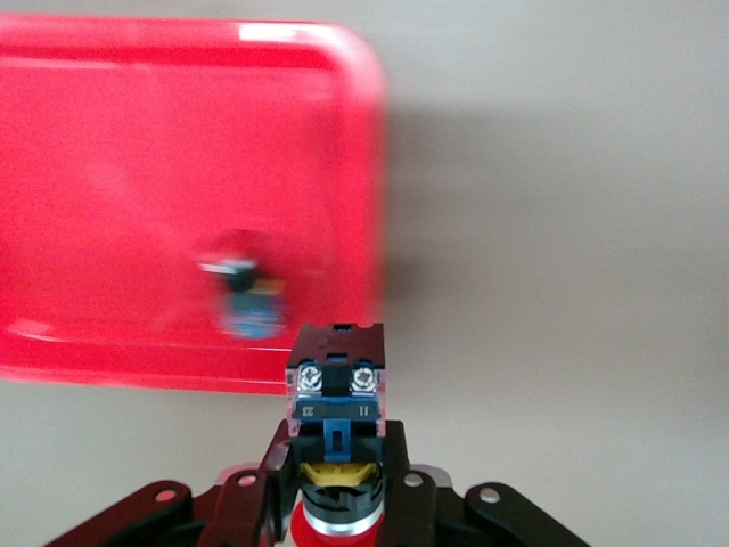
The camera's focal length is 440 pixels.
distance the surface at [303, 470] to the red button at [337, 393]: 26 mm
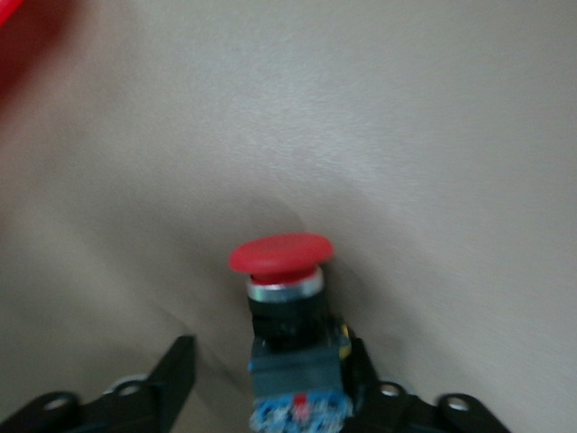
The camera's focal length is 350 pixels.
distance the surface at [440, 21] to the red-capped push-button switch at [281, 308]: 127 mm
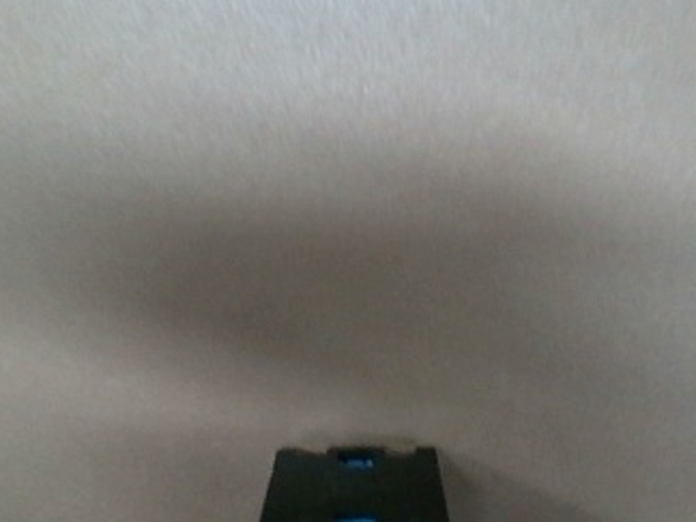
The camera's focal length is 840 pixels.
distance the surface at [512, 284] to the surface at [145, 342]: 66 mm
